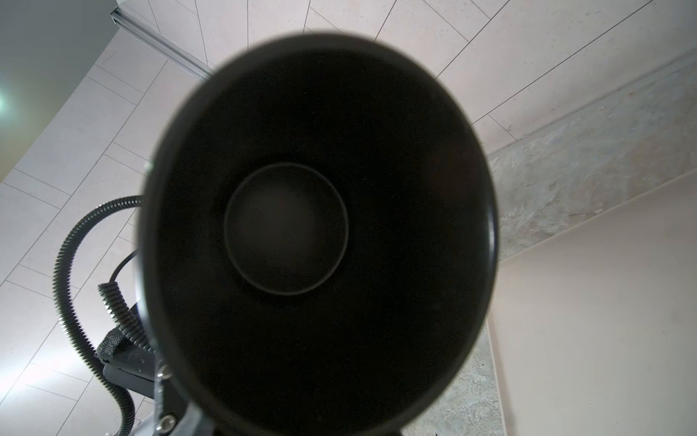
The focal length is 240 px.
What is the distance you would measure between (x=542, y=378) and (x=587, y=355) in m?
0.05

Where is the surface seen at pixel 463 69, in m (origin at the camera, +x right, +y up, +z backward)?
(0.227, 0.276, -0.433)

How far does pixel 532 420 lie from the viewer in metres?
0.27

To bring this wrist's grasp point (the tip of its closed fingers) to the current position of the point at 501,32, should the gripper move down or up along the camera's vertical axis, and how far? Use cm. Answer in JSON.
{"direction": "up", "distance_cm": 33.6}

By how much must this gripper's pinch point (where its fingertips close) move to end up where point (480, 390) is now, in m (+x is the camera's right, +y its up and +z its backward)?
(0.198, -0.146, -0.236)

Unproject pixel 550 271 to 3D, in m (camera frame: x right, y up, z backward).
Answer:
(0.279, -0.044, -0.315)

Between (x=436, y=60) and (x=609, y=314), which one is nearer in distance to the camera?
(x=609, y=314)

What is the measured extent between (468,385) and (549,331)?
0.13m

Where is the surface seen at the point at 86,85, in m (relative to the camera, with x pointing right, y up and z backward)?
(-0.645, 0.366, -0.634)

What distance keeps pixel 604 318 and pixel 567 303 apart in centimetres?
3.4

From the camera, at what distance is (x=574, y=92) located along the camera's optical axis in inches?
15.45

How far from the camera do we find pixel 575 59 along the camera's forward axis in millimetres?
358

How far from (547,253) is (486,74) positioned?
300mm

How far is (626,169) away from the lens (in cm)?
29.6

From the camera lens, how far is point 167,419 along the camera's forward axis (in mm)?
88

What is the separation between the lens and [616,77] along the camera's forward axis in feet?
1.17

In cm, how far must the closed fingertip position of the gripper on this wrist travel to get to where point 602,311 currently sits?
32.4

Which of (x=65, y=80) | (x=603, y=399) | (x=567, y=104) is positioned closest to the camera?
(x=603, y=399)

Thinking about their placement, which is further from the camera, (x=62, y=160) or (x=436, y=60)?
(x=62, y=160)

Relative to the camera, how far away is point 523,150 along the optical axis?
45.0 centimetres

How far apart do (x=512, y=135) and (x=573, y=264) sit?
31.0 centimetres

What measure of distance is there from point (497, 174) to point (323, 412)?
1.817 ft

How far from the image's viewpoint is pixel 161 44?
2.209 feet

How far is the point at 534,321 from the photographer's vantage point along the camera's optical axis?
0.31m

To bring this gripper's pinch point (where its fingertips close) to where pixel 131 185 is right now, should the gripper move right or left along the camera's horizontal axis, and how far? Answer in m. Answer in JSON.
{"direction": "left", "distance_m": 0.535}

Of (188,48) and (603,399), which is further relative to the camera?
(188,48)

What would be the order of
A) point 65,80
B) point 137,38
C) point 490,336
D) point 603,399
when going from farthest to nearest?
point 137,38 > point 65,80 > point 490,336 > point 603,399
